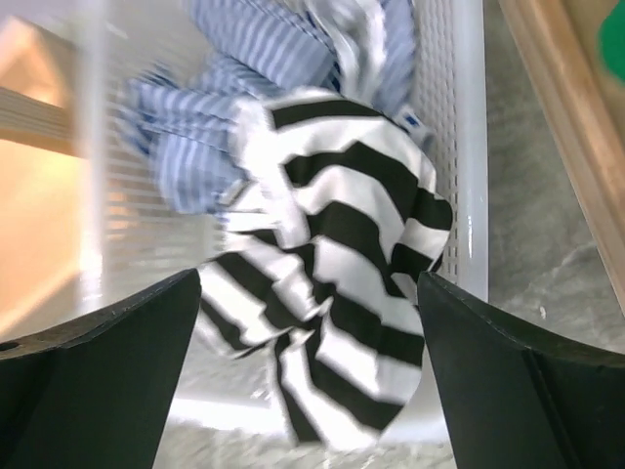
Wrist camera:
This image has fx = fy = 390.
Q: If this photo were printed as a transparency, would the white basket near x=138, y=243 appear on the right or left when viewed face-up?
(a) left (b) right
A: (a) left
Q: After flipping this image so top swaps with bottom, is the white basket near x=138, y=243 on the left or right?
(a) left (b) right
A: (a) left
